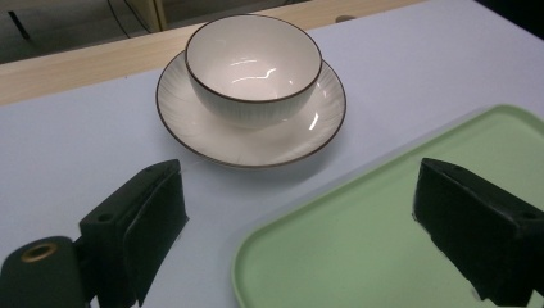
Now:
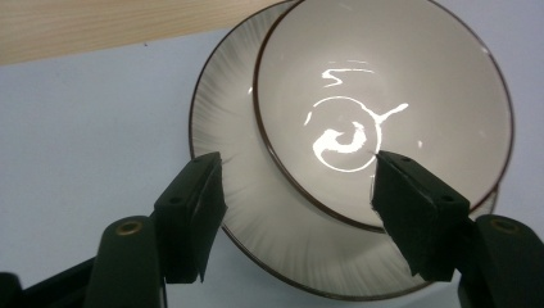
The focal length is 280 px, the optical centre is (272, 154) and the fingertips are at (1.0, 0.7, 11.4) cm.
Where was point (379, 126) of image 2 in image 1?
[266, 82]
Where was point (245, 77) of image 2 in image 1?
[189, 80]
